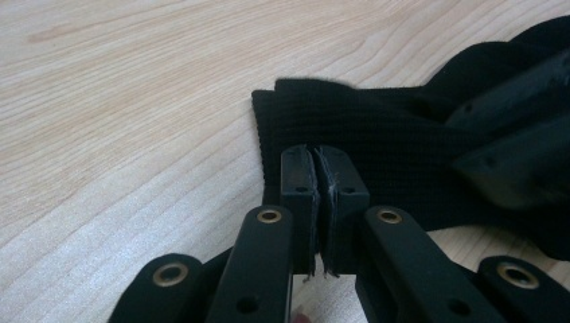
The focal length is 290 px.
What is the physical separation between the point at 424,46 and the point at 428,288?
0.539ft

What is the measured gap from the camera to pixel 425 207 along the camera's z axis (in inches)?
4.05

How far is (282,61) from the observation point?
15.7 cm

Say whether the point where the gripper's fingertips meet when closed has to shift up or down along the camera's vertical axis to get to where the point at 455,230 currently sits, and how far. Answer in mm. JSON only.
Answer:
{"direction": "down", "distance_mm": 19}

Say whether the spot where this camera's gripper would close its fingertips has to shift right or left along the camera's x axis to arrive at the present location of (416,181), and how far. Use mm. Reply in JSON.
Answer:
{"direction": "right", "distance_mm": 37}

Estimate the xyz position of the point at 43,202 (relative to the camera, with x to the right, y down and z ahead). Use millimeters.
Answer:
(-93, 16, 111)

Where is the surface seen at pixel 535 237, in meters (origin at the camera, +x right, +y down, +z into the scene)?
(0.087, 0.026, 0.100)

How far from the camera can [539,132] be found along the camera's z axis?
7.2 centimetres

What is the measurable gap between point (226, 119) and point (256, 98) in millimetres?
17

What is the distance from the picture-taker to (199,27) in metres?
0.16

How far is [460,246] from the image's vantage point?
0.360ft

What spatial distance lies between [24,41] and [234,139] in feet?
0.40

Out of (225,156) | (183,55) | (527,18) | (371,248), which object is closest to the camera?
(371,248)

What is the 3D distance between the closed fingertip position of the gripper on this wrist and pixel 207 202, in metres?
0.04

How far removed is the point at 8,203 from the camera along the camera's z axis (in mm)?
110

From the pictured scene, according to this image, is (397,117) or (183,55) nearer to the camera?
(397,117)

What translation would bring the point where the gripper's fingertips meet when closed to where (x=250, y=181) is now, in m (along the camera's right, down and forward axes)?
(-0.024, 0.001, 0.008)

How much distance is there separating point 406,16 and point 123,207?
0.634 ft

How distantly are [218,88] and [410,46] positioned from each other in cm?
11.6

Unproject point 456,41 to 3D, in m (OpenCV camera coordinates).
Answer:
(0.106, -0.075, 0.179)

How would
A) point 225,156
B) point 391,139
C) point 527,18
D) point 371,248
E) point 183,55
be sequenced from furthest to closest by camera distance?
point 527,18
point 183,55
point 225,156
point 391,139
point 371,248

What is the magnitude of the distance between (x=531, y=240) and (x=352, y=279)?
0.217 ft

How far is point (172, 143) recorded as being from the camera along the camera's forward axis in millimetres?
128

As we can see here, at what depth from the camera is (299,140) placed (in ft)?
0.35

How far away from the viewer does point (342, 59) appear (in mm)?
162

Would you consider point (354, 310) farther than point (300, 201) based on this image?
Yes

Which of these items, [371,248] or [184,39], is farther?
[184,39]
